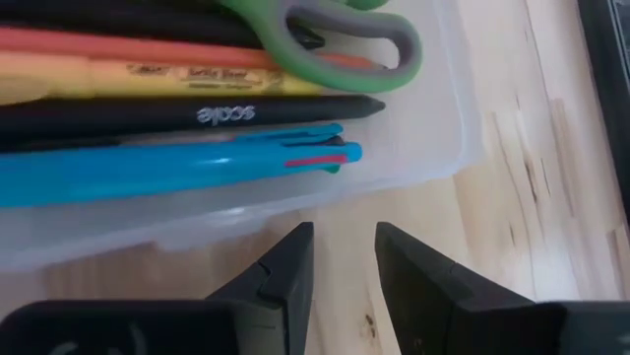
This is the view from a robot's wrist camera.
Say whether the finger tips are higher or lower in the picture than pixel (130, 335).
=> In the picture, the finger tips appear higher than pixel (130, 335).
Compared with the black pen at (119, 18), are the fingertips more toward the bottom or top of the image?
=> The fingertips are closer to the bottom edge than the black pen at (119, 18).
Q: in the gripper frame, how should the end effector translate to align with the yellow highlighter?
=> Roughly 75 mm left and 53 mm up.
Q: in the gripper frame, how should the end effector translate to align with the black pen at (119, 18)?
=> Roughly 63 mm left and 66 mm up.
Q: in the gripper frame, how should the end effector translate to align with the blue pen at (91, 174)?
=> Roughly 66 mm left and 30 mm up.
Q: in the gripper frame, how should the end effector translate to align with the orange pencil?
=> Roughly 79 mm left and 60 mm up.
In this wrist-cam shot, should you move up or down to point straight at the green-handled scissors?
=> The answer is up.
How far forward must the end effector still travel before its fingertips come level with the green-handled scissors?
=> 35 mm along the approach axis.
